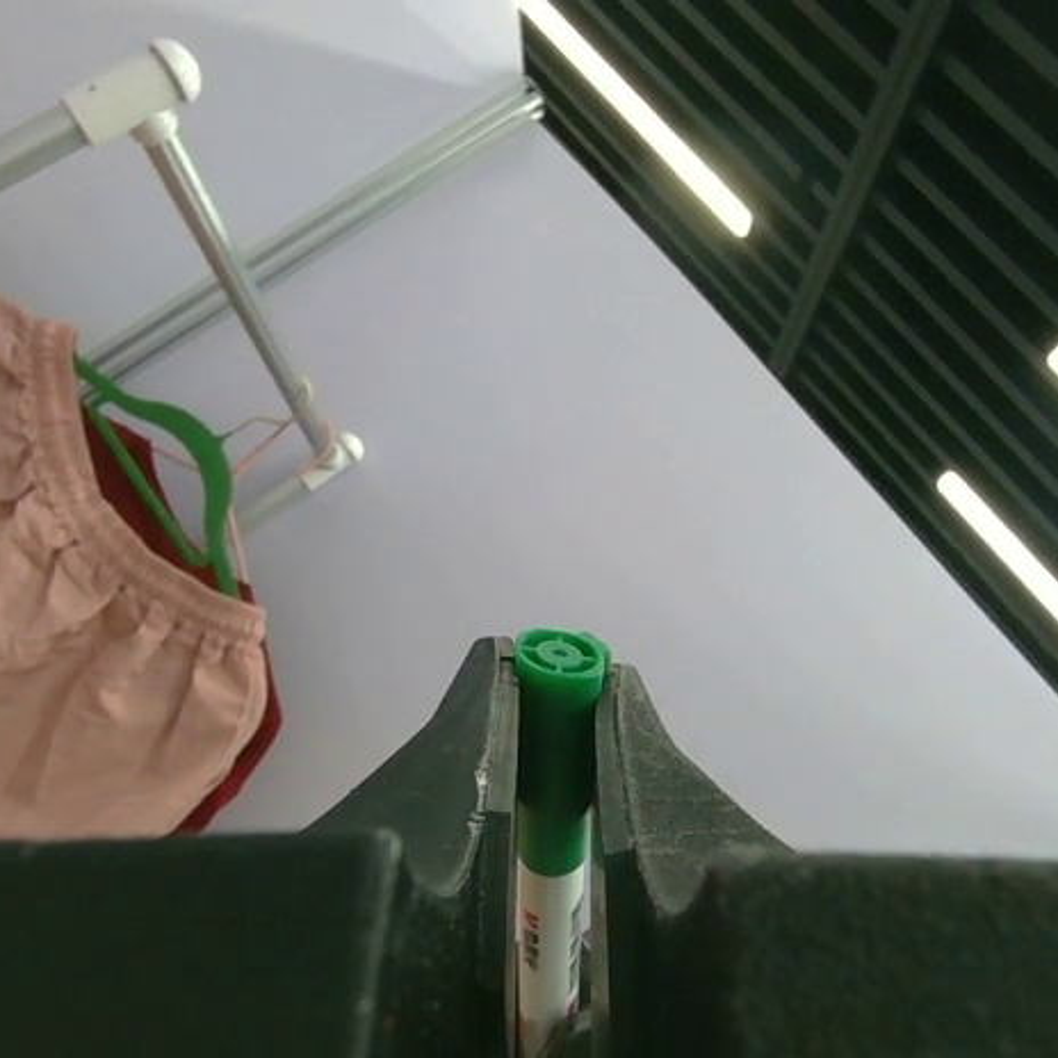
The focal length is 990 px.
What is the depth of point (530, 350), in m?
0.970
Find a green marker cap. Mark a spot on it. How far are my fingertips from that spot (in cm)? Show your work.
Where the fingertips would meet: pixel (559, 680), depth ≈ 14.9 cm
Green marker cap: pixel (557, 655), depth ≈ 12.9 cm
Ahead = object depth - fingertip depth = 12.9 - 14.9 = -2.0 cm
Right of the fingertips ≈ 0.0 cm
Down from the fingertips ≈ -0.6 cm
Straight-line distance = √(ahead² + right² + down²) = √((-2.0)² + 0.0² + (-0.6)²) = 2.1 cm
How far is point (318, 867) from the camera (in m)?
0.033
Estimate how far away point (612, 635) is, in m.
0.892
